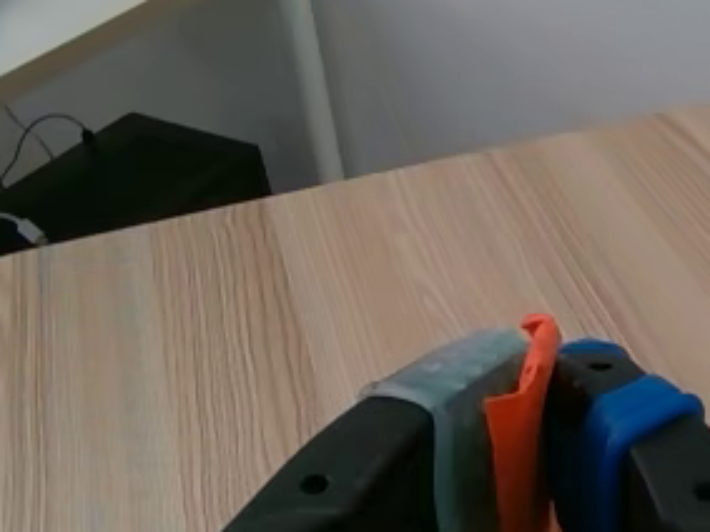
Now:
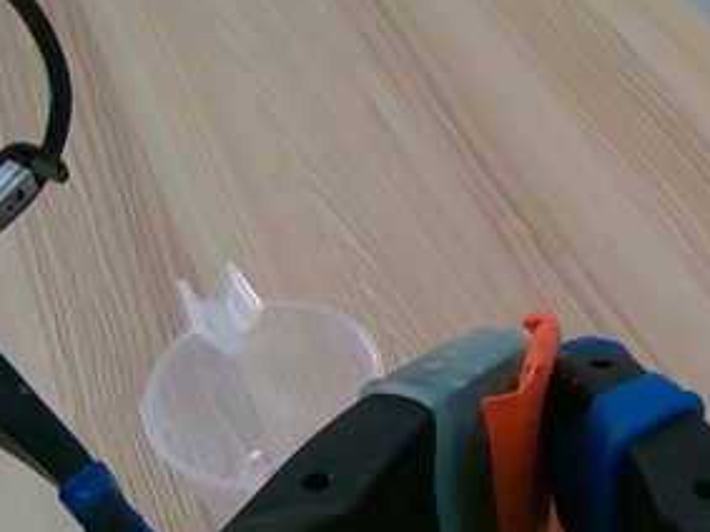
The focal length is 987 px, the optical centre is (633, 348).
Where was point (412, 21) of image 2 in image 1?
[648, 330]
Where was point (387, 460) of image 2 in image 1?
on the gripper
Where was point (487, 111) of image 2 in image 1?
out of view
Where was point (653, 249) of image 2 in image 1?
out of view
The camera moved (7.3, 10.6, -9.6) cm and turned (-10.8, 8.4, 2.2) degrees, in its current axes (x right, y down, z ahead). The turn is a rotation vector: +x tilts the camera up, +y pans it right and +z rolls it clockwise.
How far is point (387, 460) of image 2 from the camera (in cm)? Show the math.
Match in image 1: it moves with the camera, so can't triangulate
Depth by eye ≈ 9.1 cm
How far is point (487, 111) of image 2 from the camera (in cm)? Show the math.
Match in image 1: out of view, so can't triangulate
Depth by eye ≈ 63.6 cm
